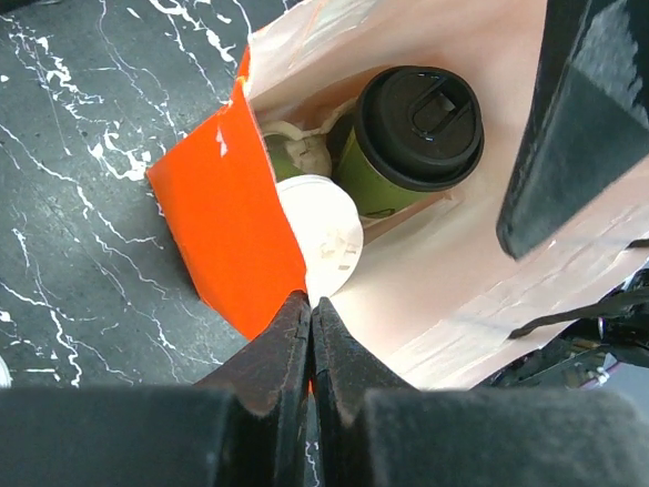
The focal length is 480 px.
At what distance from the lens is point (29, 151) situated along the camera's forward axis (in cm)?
32.7

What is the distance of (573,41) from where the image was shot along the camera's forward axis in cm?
13.2

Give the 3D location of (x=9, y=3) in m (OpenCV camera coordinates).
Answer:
(-0.215, -0.164, 0.321)

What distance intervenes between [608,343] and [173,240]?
16.53 inches

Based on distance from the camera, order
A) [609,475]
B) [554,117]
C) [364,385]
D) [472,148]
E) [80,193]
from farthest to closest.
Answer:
[80,193] > [472,148] > [554,117] > [364,385] > [609,475]

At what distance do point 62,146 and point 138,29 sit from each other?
0.10 m

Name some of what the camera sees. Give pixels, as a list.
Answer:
- orange paper bag [223,223]

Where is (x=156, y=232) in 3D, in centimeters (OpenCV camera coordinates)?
(-12.8, -0.9, 36.5)

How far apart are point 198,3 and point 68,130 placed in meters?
0.14

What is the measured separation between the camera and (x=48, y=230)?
0.33 meters

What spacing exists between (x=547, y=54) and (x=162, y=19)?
317mm

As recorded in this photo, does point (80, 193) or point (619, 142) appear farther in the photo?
point (80, 193)

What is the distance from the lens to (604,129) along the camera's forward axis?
146 millimetres

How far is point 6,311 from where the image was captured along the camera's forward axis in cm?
32.2

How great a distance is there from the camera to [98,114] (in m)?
0.35

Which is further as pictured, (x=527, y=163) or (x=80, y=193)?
(x=80, y=193)

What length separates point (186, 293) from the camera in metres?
0.37

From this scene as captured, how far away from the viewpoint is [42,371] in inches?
13.07
